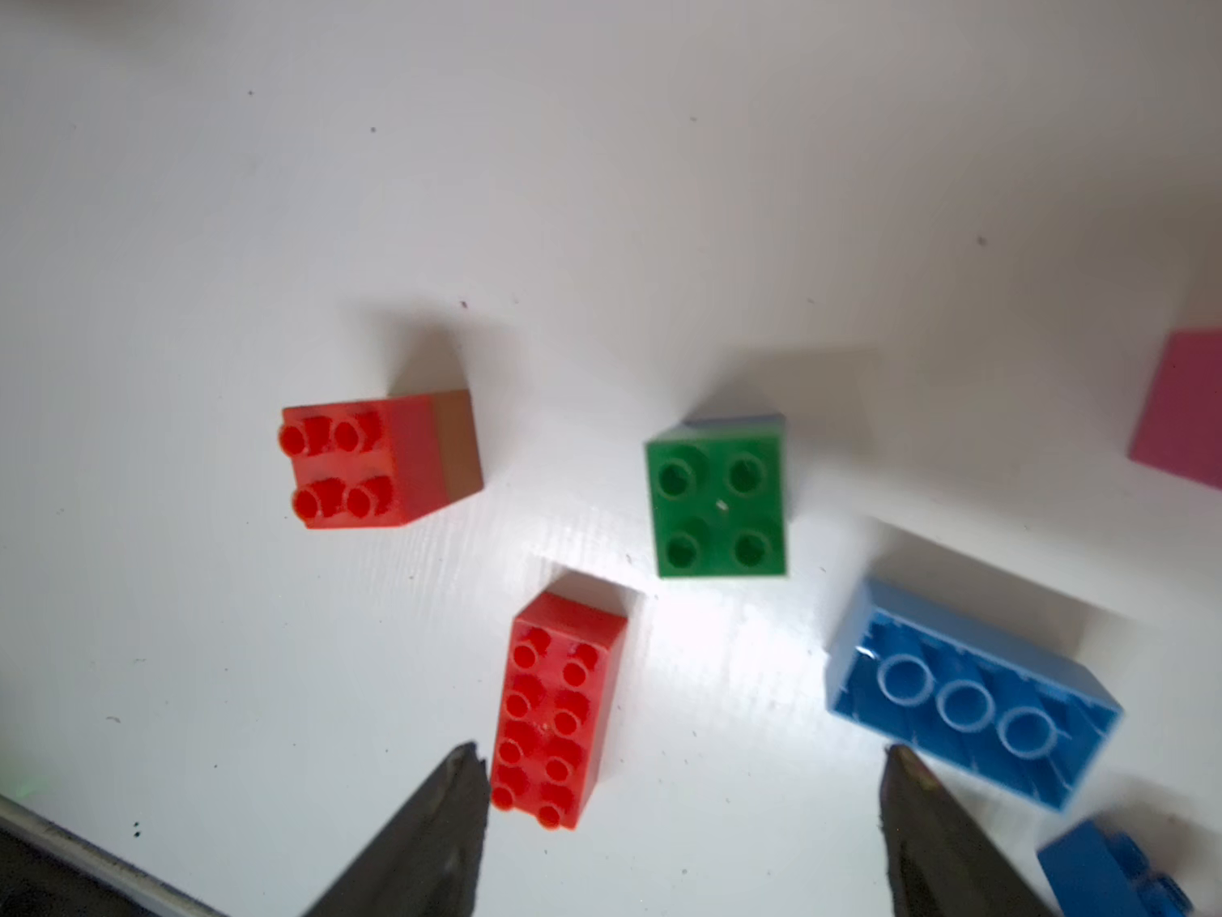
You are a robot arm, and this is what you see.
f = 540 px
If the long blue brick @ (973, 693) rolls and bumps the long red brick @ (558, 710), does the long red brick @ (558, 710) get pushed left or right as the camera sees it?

left

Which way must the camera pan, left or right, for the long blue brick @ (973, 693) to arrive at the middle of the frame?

right

